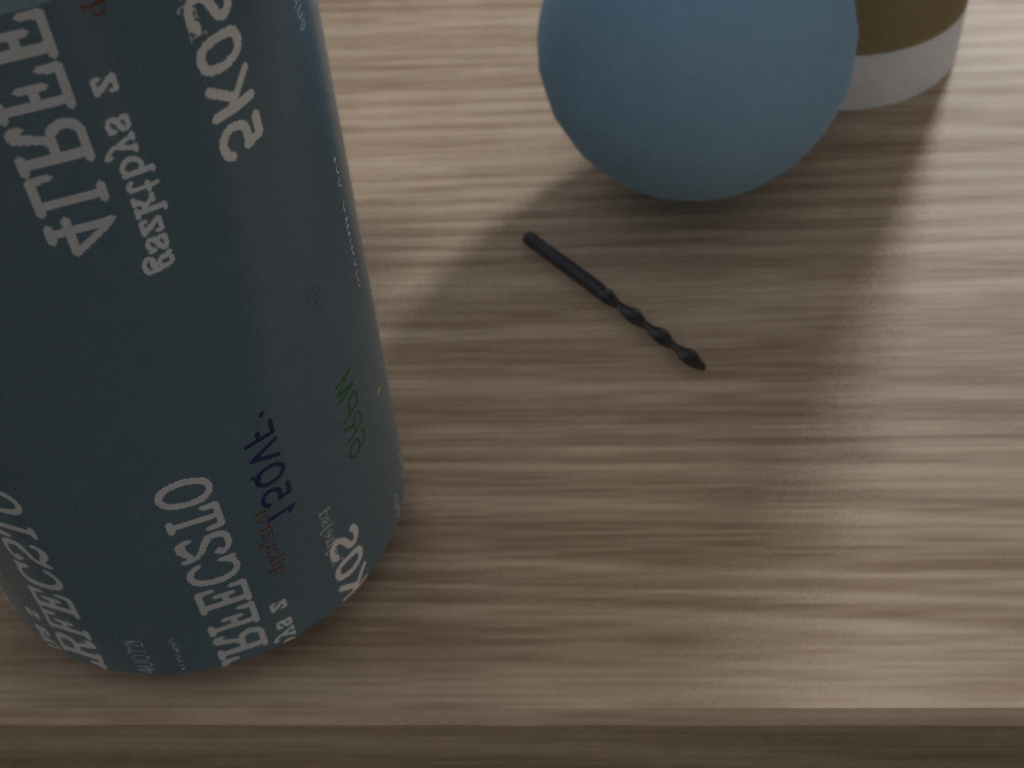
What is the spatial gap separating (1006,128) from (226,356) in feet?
0.69

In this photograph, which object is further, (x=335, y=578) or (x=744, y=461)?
(x=744, y=461)

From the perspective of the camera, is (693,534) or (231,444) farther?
(693,534)

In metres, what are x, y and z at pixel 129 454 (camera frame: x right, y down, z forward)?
(-0.051, 0.009, 0.175)

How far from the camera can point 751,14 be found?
24.8 centimetres

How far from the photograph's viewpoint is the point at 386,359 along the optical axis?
26.8 centimetres

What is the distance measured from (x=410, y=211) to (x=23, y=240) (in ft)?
0.52

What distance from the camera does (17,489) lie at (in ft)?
0.59

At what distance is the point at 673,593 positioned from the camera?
22.6 cm

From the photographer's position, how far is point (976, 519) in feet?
0.76

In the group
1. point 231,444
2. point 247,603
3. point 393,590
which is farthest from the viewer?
point 393,590

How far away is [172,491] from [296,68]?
0.06 metres

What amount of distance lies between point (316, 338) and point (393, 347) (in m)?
0.09

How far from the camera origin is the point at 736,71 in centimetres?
25.0

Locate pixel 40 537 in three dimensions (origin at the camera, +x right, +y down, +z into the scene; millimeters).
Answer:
(-67, 22, 189)

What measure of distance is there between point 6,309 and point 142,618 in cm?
6.5

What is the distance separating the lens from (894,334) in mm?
265

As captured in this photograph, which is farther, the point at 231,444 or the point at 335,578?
the point at 335,578

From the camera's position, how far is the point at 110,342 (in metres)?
0.16

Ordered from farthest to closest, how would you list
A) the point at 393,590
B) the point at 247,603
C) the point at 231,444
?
1. the point at 393,590
2. the point at 247,603
3. the point at 231,444

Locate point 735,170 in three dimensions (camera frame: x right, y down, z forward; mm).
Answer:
(45, -43, 266)

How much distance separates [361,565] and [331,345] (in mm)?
48

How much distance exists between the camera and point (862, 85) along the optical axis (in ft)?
1.02
